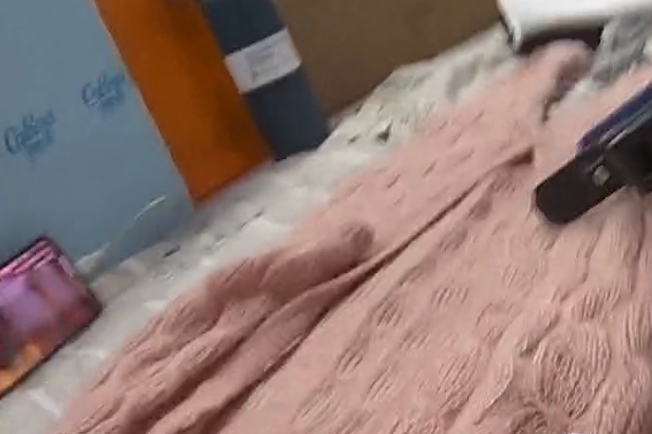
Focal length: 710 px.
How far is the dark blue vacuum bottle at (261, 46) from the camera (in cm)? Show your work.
Actual size ≈ 6.2 cm
Endpoints: (226, 62), (288, 34)
Apparent size = √((288 − 226)² + (62 − 34)²) = 68 px
Distance from the camera = focal length × actual size / apparent size = 710 × 6.2 / 68 = 64.7 cm
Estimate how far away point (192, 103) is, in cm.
63.3
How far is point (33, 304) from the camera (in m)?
0.438
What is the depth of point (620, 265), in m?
0.186
